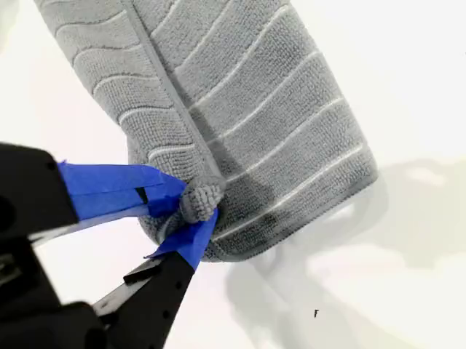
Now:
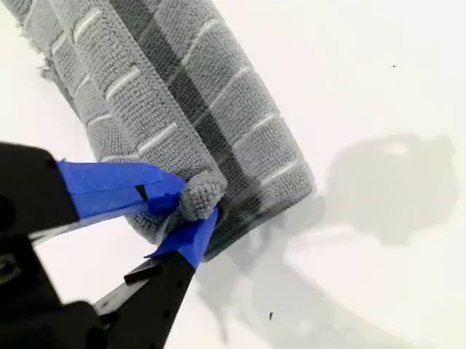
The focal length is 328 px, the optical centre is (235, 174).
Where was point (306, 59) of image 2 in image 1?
[373, 49]
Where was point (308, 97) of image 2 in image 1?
[372, 87]
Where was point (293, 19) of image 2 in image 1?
[362, 10]
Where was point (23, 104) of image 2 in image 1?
[85, 92]
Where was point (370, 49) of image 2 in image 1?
[441, 40]
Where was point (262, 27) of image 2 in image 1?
[329, 18]
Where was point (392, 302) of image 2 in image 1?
[452, 299]
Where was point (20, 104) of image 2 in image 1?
[82, 91]
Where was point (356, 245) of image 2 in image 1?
[416, 239]
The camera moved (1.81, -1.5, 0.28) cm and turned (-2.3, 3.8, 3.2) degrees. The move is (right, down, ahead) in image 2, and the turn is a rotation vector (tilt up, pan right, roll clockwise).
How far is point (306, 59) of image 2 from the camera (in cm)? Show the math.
Same point in image 1: (373, 49)
Lens distortion: small
Without the rotation = (373, 49) rotated by (2.3, -3.8, -3.2) degrees = (343, 30)
Disparity in x = 343 - 306 = 37 px
Pixels from centre = 343 - 235 = 108 px
Depth = (focal length * move right - pixels from centre * move ahead) / disparity = (328 * 1.81 - 108 * 0.28) / 37 = (593.68 - 30.24) / 37 = 563.44 / 37 = 15.2 cm
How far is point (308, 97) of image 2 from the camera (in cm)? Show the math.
Same point in image 1: (372, 87)
Lens distortion: small
Without the rotation = (372, 87) rotated by (2.3, -3.8, -3.2) degrees = (343, 68)
Disparity in x = 343 - 308 = 35 px
Pixels from centre = 343 - 235 = 108 px
Depth = (focal length * move right - pixels from centre * move ahead) / disparity = (328 * 1.81 - 108 * 0.28) / 35 = (593.68 - 30.24) / 35 = 563.44 / 35 = 16.1 cm
